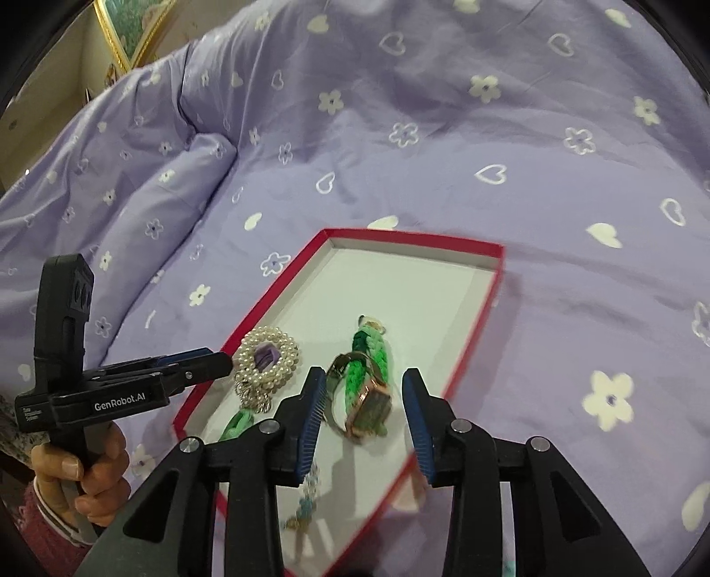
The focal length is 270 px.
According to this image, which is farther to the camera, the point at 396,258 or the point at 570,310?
the point at 396,258

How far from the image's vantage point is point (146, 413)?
24.7 centimetres

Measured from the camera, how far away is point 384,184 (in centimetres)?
32.8

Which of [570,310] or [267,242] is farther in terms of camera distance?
[267,242]

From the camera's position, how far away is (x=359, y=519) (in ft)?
0.437

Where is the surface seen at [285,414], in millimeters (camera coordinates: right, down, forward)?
(-27, 39, 88)

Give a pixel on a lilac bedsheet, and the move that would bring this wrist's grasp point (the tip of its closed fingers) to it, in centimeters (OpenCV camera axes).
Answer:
[443, 147], offset (10.9, -24.3, 17.5)

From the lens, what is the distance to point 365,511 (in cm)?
13.6

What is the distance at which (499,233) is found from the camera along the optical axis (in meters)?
0.225

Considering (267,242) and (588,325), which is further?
(267,242)

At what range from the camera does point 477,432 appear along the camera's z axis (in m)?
0.072

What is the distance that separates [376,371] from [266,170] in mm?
476

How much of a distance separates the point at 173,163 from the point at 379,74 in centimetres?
54.0

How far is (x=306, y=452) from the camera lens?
0.076 m

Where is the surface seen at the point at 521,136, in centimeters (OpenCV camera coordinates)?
(20.3, -21.2, 25.3)

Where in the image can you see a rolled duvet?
[147,177]

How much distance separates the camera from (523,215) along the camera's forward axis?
220mm

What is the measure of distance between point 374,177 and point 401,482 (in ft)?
1.117

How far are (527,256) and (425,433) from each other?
193 mm
